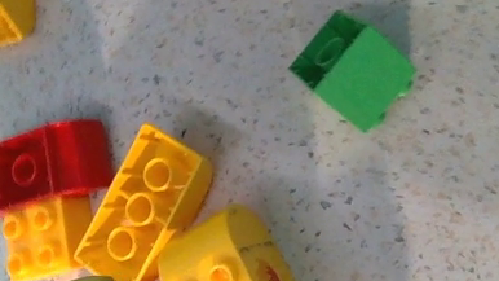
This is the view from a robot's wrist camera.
If a scanner read this picture from top to bottom, which of the red lego at (62, 157) or the green lego at (349, 64) would get scanned first?
(1) the green lego (2) the red lego
Answer: 1
If the green lego at (349, 64) got shoved away from the red lego at (62, 157), would it move to the right from the camera's view?
(1) yes (2) no
Answer: 1
If the photo were rotated 180 degrees, would the red lego at (62, 157) be to the left or right of the green lego at (349, 64)?
(1) right (2) left
Answer: 1
